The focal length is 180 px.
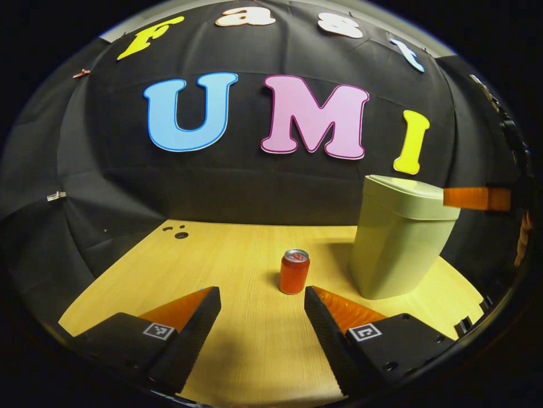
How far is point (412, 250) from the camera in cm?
24.4

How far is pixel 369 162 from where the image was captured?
1.836ft

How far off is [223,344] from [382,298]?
35.2cm

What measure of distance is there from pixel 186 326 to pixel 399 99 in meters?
0.82

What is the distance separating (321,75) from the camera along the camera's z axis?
438 mm

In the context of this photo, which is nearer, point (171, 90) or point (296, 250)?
point (296, 250)

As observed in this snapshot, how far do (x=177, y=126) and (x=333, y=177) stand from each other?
56.3cm

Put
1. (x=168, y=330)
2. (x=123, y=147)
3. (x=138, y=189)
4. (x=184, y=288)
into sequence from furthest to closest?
(x=138, y=189)
(x=123, y=147)
(x=184, y=288)
(x=168, y=330)

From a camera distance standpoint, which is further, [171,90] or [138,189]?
[138,189]

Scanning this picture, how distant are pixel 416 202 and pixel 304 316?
313 mm

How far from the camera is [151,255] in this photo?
47.3cm

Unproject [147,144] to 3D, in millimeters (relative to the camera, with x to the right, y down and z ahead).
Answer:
(-445, -247, 520)

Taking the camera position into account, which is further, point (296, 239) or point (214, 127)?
point (296, 239)

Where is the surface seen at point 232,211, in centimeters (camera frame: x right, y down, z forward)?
(-14.5, 3.2, 67.7)

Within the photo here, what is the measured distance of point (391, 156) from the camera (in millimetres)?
535

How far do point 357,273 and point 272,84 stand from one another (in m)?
0.66

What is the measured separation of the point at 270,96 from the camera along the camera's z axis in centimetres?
48.1

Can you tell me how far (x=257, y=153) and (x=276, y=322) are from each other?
1.742 ft

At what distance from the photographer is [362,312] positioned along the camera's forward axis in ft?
0.30

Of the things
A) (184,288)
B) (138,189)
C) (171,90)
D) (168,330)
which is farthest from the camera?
(138,189)

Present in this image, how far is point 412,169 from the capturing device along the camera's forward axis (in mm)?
540

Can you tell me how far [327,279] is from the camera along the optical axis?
1.366 ft

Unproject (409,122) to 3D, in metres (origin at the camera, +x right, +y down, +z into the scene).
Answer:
(0.513, -0.349, 0.462)
